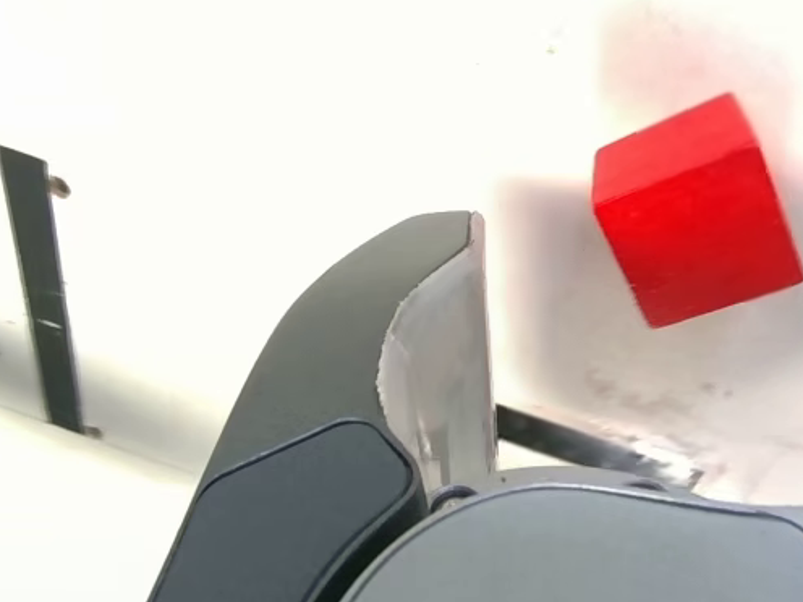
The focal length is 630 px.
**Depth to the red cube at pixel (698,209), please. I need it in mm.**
149 mm

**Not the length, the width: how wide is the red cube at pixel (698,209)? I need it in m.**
0.040 m

